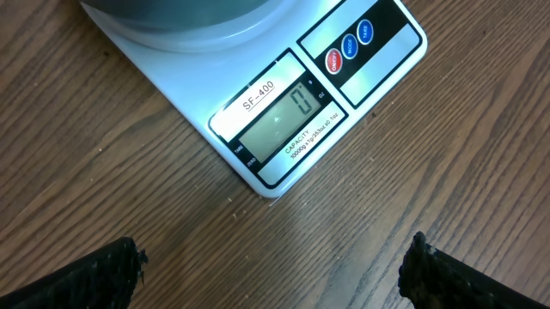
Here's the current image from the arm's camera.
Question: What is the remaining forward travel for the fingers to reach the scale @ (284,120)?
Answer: The scale @ (284,120): 3.4 inches.

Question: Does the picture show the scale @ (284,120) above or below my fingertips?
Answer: In the picture, the scale @ (284,120) is above the fingertips.

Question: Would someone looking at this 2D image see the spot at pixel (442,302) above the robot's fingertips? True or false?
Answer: False.

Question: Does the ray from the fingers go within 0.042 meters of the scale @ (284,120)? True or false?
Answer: true

